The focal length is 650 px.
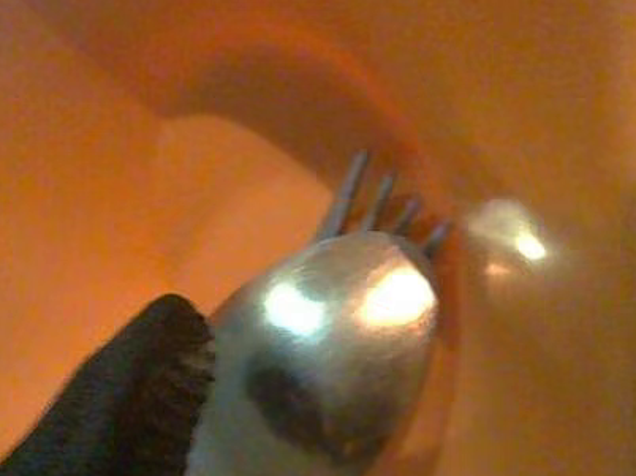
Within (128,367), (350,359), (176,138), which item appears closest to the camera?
(128,367)

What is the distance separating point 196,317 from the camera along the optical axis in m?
0.093

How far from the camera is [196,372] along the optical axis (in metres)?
0.087

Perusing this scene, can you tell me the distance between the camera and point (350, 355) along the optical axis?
0.100 metres

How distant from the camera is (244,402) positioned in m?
0.102

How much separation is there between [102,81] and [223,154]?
0.035 m

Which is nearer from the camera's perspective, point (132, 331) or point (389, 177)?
point (132, 331)

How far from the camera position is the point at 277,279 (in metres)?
0.107

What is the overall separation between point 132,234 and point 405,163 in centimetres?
8.5

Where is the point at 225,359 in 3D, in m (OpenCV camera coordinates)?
(-0.015, 0.020, 0.104)

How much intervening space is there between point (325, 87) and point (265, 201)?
31 millimetres

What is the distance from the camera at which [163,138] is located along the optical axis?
0.165 metres

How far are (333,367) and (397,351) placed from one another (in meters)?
0.011

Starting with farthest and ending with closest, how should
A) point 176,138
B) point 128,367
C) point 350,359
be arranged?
point 176,138 > point 350,359 > point 128,367

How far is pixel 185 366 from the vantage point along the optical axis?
3.32 inches

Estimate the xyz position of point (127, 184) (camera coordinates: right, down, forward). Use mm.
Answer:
(-50, -14, 170)

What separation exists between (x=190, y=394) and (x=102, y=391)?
0.046 feet

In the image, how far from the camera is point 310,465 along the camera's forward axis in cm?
10.2

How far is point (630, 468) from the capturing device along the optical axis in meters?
0.078

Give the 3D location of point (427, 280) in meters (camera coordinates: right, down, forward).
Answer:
(0.018, 0.007, 0.106)

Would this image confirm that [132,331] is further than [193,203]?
No

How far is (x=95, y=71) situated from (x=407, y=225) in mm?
87
